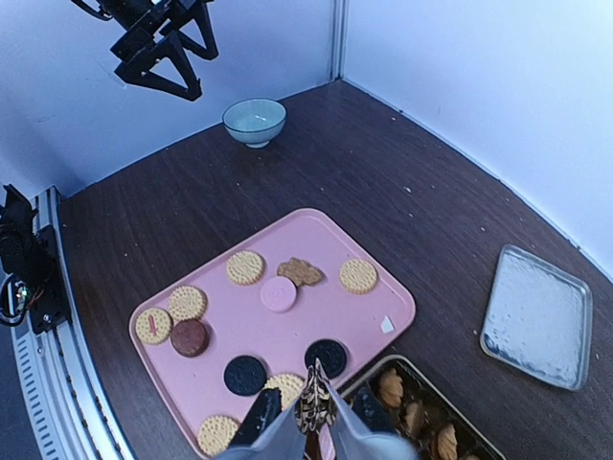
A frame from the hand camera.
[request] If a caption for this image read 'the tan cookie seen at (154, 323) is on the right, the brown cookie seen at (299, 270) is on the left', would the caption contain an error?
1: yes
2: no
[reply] 1
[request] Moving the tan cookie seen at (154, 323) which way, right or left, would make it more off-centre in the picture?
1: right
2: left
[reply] 2
